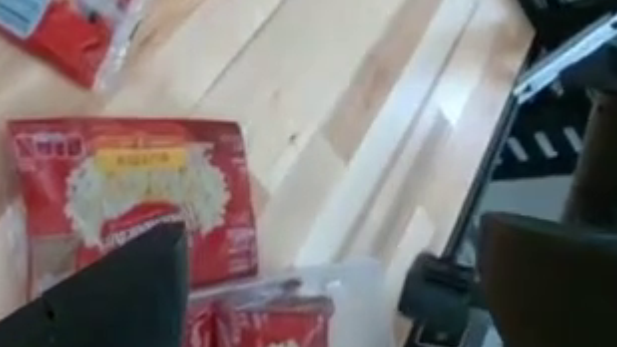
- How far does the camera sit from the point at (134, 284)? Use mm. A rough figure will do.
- approximately 79 mm
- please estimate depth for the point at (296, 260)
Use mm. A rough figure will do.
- approximately 494 mm
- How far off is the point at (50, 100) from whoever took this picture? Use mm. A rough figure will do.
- approximately 368 mm
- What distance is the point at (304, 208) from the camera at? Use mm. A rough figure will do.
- approximately 505 mm
